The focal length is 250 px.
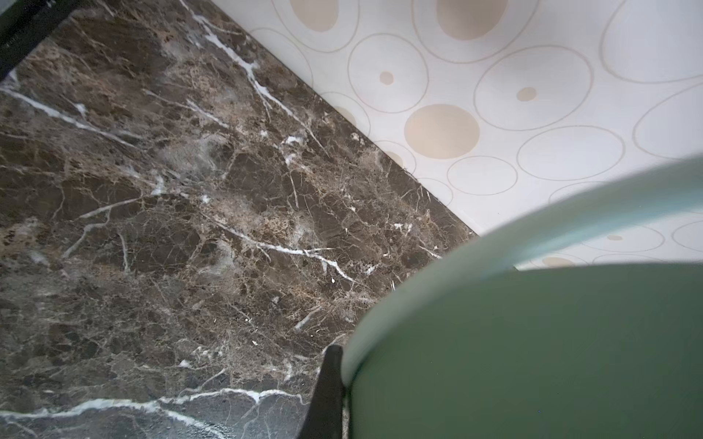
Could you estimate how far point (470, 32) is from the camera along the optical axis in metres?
0.238

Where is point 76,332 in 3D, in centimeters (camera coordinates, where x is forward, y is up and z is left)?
(21.6, -9.2, 23.9)

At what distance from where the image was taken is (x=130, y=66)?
0.250m

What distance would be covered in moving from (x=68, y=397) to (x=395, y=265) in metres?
0.388

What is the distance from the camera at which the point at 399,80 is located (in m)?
0.310

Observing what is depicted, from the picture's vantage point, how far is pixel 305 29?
0.962ft

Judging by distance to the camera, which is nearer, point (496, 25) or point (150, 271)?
point (496, 25)

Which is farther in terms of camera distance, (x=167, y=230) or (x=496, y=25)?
(x=167, y=230)

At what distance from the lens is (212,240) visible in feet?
0.907

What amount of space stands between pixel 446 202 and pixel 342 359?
18.63 inches

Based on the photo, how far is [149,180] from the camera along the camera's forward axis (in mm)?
251

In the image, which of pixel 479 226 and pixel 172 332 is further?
pixel 479 226

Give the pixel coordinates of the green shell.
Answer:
(533, 342)

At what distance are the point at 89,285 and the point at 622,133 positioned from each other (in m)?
0.552

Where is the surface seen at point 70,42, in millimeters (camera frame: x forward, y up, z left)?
(228, 154, 258)

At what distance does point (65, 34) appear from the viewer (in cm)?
22.7

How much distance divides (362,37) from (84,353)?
1.306ft

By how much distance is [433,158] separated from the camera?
0.411m
